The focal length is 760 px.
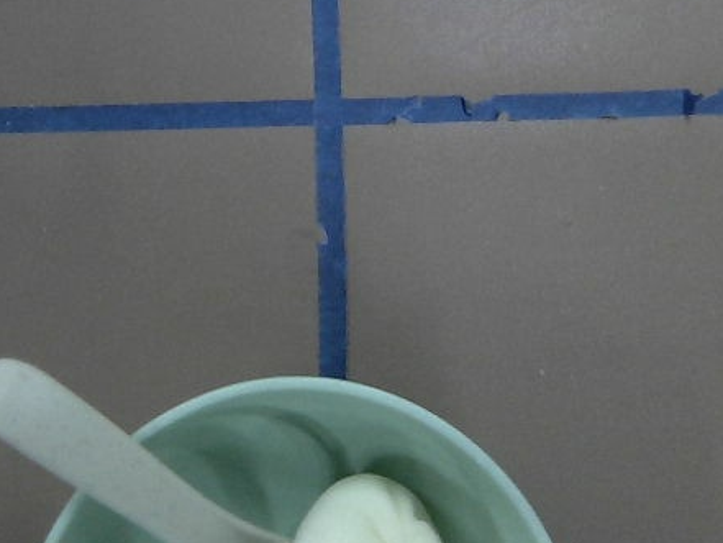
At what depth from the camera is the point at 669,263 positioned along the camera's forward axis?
0.858ft

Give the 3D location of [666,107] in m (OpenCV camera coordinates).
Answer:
(0.106, -0.058, 0.270)

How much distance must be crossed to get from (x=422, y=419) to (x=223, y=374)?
7.8 cm

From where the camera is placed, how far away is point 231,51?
0.874ft

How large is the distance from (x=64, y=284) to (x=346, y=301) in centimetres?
9.5

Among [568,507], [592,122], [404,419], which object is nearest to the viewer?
[404,419]

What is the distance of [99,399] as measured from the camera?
0.802 feet

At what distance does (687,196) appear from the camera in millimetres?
265

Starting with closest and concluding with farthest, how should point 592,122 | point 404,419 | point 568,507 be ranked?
1. point 404,419
2. point 568,507
3. point 592,122

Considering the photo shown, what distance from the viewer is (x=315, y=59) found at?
0.877ft

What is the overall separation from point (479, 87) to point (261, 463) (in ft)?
0.483

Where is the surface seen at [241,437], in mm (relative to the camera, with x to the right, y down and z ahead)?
(-35, 48, 220)

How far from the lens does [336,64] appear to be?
0.877ft

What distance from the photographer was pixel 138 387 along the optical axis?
24.6cm

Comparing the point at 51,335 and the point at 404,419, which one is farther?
the point at 51,335

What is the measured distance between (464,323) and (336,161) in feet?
0.230

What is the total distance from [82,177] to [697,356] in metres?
0.214

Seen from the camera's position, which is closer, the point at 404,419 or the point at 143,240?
the point at 404,419

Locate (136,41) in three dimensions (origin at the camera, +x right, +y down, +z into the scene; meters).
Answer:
(-0.081, -0.083, 0.265)

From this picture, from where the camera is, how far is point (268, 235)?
25.6 cm

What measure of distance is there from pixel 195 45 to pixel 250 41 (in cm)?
2.0

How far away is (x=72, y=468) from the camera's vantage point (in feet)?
0.596

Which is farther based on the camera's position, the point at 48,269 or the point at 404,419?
the point at 48,269
